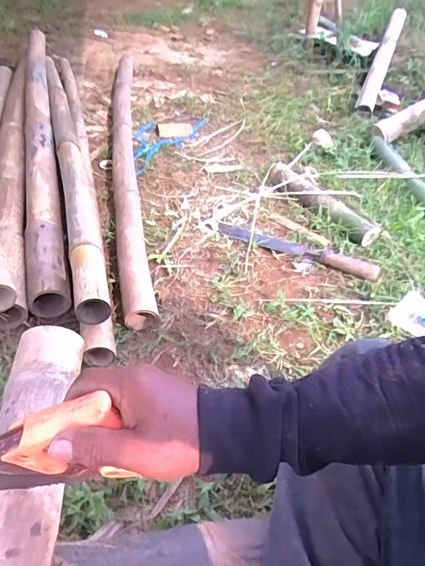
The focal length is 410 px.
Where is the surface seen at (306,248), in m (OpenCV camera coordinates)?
(0.252, -0.093, 1.107)

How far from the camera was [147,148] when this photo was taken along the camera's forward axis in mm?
1472

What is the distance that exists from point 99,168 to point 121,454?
49.05 inches

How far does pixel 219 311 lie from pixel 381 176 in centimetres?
86.5

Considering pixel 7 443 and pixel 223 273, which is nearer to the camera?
pixel 7 443

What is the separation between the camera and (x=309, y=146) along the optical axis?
1559mm

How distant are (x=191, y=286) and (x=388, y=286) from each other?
0.477 m

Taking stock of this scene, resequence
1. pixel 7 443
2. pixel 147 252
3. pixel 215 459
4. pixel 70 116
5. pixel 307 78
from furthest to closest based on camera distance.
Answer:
1. pixel 307 78
2. pixel 70 116
3. pixel 147 252
4. pixel 7 443
5. pixel 215 459

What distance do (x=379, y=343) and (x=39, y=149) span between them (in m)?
1.118

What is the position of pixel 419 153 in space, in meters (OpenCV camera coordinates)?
(0.814, -0.509, 1.622)

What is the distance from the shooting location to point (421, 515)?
0.388 m

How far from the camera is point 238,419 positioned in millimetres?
291

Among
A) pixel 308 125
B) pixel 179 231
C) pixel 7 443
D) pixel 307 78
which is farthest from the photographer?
pixel 307 78

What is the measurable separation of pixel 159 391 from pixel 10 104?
160.3cm

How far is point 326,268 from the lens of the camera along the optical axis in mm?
1049

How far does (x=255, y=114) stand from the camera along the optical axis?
185.8 cm

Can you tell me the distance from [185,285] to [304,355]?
1.019ft

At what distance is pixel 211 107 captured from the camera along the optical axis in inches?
73.71

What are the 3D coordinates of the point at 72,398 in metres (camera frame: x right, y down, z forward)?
(-0.106, 0.087, 0.311)

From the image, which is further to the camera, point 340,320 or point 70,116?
point 70,116

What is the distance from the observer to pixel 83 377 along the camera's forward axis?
1.014 feet

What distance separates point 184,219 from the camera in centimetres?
118.7

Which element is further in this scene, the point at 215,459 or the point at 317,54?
the point at 317,54
